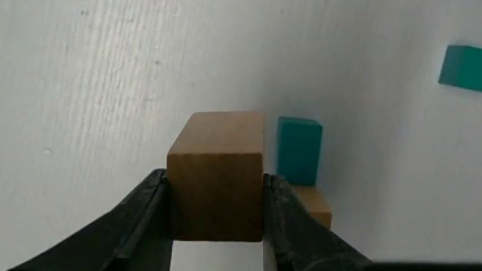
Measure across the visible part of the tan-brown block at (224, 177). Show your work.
True size ≈ 2.5 cm
Endpoints: (167, 177), (263, 177)
Size in the image = 263 - 167 = 96 px
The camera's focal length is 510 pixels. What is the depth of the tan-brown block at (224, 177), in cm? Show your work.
Distance from the camera = focal length · true size / size in the image = 510 · 2.5 / 96 = 13.3 cm
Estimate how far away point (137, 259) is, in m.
0.090
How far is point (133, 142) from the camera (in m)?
0.325
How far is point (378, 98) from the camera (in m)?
0.326
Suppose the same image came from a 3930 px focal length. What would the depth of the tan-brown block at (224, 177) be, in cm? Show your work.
Distance from the camera = focal length · true size / size in the image = 3930 · 2.5 / 96 = 102.3 cm
